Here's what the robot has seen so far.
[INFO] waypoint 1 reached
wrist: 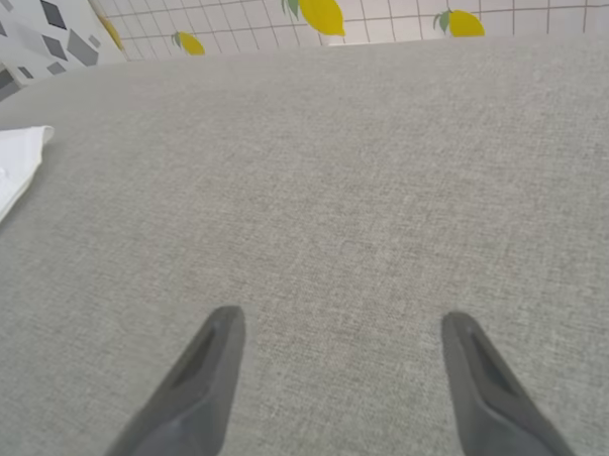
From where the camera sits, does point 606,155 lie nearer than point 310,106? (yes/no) Yes.
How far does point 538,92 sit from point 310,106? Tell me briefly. Going straight from point 310,106 to point 538,92 covers 116 millimeters.
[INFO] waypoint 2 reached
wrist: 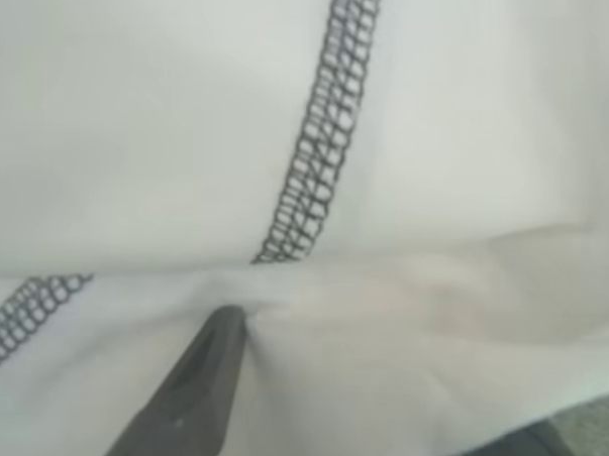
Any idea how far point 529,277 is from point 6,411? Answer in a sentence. Measured in 3D, the distance from point 529,277 to point 6,411 is 106 millimeters.
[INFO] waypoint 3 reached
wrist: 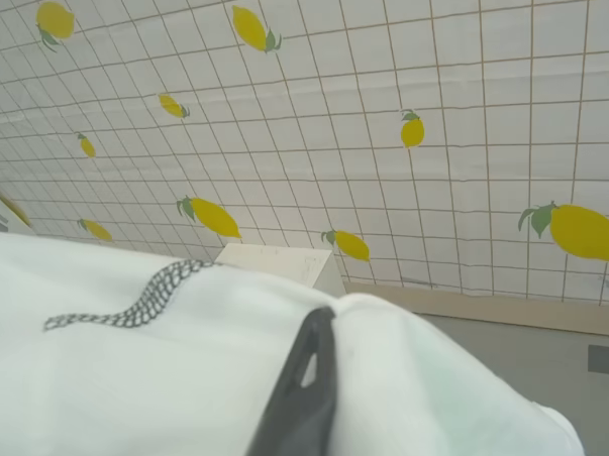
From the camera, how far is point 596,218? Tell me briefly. The scene depth at point 596,218 is 576 millimeters.
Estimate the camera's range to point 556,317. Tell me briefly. Point 556,317 is at a depth of 694 millimeters.
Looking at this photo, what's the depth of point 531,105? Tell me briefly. From the lens, point 531,105 is about 529 millimeters away.
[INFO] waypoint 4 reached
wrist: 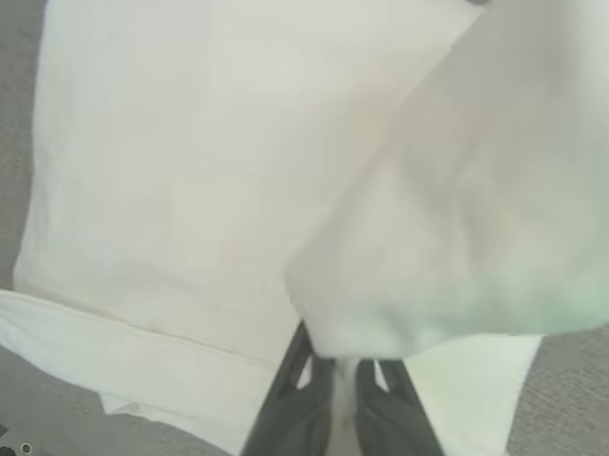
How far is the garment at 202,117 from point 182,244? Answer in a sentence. The actual distance between the garment at 202,117 and point 182,244 is close to 47 millimeters.
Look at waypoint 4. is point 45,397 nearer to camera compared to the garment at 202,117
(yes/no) No.
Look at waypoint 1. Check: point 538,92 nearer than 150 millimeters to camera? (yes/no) No.
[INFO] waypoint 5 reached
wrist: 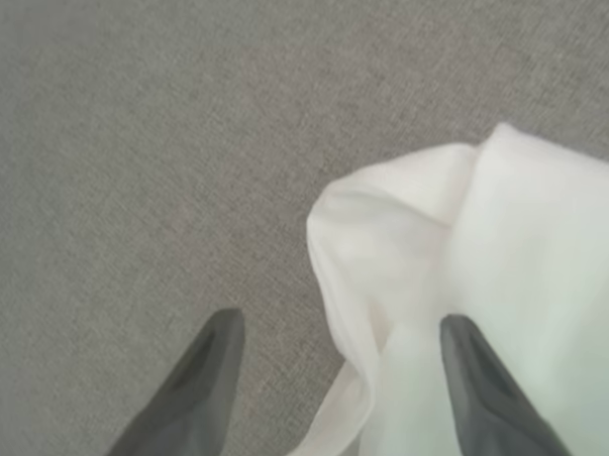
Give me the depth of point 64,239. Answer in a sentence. From where the picture was taken, point 64,239 is about 226 millimeters away.
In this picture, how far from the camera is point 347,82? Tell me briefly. The z-distance from the camera to point 347,82 is 188 millimeters.
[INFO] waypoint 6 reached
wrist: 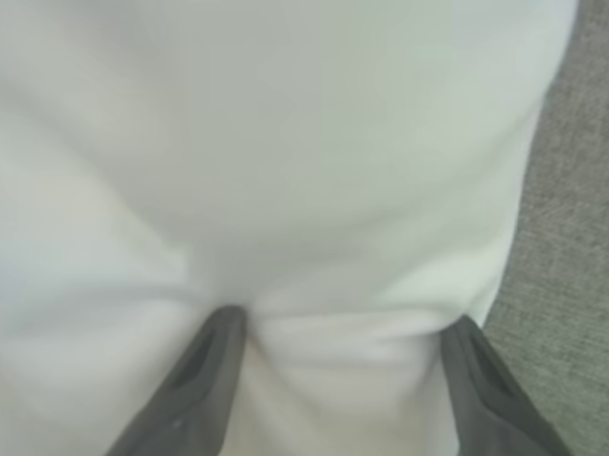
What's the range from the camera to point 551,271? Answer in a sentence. Relative to the camera, point 551,271 sits at a depth of 92 millimeters.
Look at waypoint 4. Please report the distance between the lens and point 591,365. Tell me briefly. Point 591,365 appears at a camera distance of 174 millimeters.
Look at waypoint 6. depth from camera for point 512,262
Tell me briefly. From the lens, point 512,262 is about 93 millimeters away.
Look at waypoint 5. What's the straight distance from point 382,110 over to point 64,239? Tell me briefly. The 3D distance between point 382,110 and point 64,239 comes to 150 millimeters.
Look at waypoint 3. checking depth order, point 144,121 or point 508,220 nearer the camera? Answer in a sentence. Point 144,121 and point 508,220 differ in depth, and the closer of them is point 508,220.
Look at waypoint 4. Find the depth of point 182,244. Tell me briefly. The camera is separated from point 182,244 by 187 millimeters.
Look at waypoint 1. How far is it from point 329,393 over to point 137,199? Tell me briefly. As the crow flies, point 329,393 to point 137,199 is 162 millimeters.
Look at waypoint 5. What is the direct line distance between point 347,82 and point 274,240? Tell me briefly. The straight-line distance between point 347,82 and point 274,240 is 64 millimeters.
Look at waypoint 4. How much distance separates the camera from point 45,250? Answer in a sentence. From where the picture was taken, point 45,250 is about 199 millimeters away.
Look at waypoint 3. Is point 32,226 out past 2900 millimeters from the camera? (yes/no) No.
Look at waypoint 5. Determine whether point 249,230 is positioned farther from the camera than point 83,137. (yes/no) No.
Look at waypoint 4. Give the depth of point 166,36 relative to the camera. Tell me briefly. The distance from the camera to point 166,36 is 191 millimeters.
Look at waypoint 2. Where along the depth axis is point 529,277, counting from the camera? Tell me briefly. The scene depth at point 529,277 is 91 millimeters.
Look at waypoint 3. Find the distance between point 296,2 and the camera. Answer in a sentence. Relative to the camera, point 296,2 sits at a depth of 570 millimeters.
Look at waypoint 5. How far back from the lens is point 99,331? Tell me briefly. The z-distance from the camera to point 99,331 is 207 millimeters.
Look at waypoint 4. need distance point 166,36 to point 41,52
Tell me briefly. As the crow flies, point 166,36 to point 41,52 is 52 millimeters.
